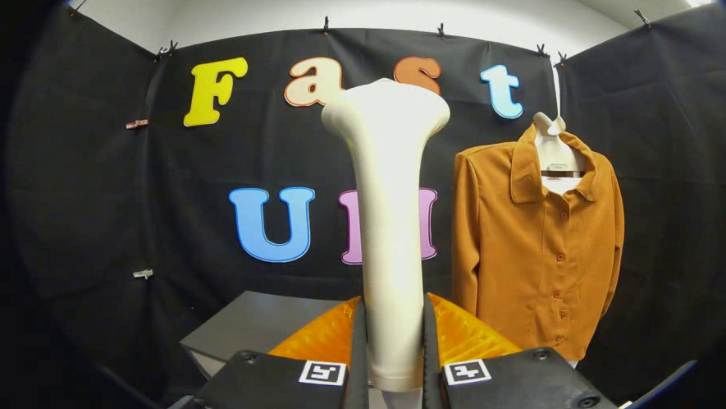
What's the spatial distance between the point at (321, 207) and the point at (545, 11)? [cm] Just the number.
190.3

Of the point at (509, 176) and the point at (261, 241), which one is farther from the camera?
point at (261, 241)

What depth does the camera see the point at (216, 330) at? [cm] Just the number.
42.9

From the point at (261, 241), how far is the point at (605, 66)? [cm] Just the number.
167.5

How far apart are the point at (216, 330) and the point at (498, 321) in real space, point to point? [cm] Just the number.
55.1

In terms of distance from the camera, does the point at (545, 11) exceed the point at (498, 321)? (yes/no)
Yes.

Need depth of the point at (605, 66) from the camera. [cm] Just the number.
64.7

What's the camera depth reading for the point at (321, 207)? [cm] Just the number.
95.9

